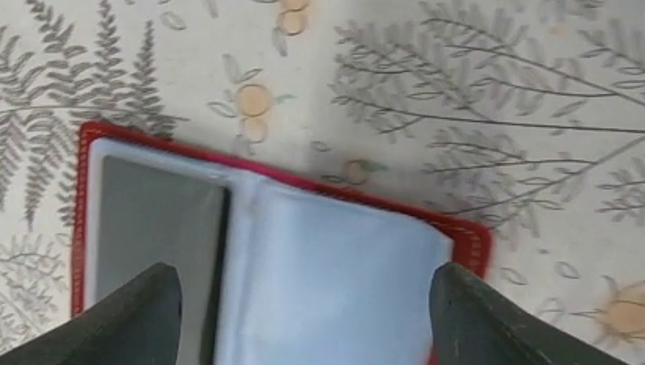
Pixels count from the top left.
Pixel x=338, y=359 appears at a camera distance of 8.6 inches.
From the viewpoint of this photo, pixel x=491, y=268 is 8.0 inches away.
From the viewpoint of this photo, pixel x=289, y=135 is 8.9 inches away.
